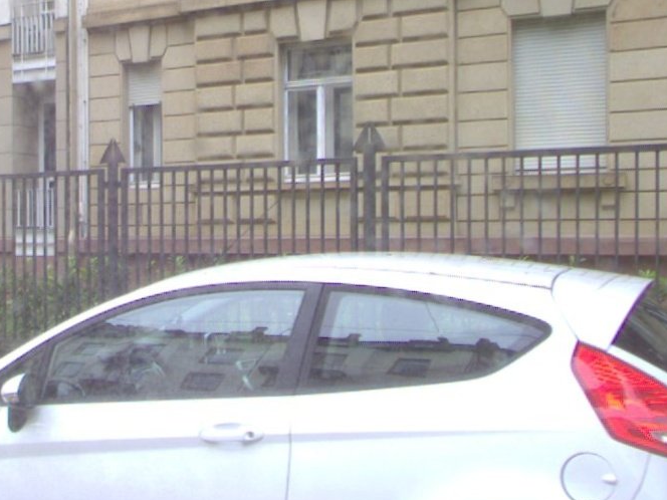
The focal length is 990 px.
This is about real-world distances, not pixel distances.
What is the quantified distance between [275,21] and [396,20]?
1.83 metres

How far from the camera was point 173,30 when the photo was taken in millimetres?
15665

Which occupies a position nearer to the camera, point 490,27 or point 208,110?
point 490,27

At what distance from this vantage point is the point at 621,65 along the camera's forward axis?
13554 millimetres

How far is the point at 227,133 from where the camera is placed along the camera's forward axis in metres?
15.2

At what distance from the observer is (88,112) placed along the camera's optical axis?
53.5 ft

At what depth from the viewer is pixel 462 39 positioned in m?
14.2

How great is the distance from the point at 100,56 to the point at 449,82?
19.1 feet

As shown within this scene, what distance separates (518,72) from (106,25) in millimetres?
6511

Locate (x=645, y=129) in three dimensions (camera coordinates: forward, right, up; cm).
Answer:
(1349, 379, 147)

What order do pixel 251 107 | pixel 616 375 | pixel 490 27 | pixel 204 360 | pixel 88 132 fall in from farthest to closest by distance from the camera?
1. pixel 88 132
2. pixel 251 107
3. pixel 490 27
4. pixel 204 360
5. pixel 616 375

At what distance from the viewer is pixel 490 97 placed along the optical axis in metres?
14.1

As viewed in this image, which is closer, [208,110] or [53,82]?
[208,110]

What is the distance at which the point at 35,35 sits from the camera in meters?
16.6

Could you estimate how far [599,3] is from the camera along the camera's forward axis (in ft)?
44.7

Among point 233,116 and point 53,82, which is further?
point 53,82

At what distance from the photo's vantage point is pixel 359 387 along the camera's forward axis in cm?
431

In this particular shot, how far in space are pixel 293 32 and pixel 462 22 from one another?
7.85 ft

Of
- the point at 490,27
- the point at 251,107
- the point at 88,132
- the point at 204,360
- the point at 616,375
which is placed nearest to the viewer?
the point at 616,375

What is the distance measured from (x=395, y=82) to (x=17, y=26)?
7020 mm

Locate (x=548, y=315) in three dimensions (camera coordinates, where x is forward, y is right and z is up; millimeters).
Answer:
(3423, 671, -203)

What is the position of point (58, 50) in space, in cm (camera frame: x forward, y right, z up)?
(1638, -470, 330)

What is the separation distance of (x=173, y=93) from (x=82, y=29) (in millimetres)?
2122
